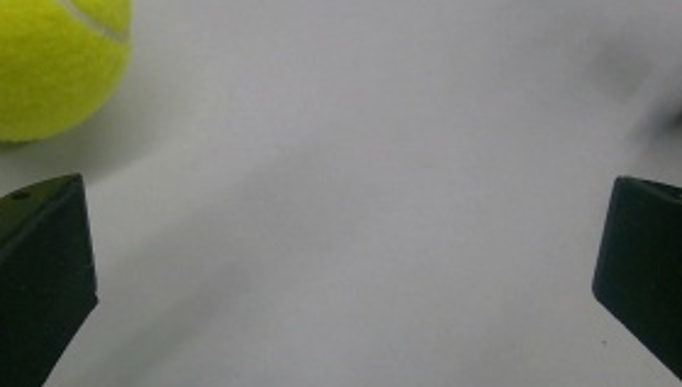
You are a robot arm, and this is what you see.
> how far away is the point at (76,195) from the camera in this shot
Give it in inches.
3.3 in.
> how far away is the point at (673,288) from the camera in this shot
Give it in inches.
3.4 in.
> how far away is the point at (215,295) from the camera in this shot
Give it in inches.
6.2 in.
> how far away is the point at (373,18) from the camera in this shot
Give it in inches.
9.8 in.
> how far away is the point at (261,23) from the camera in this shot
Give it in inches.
8.7 in.
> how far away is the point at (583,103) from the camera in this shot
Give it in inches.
10.9 in.
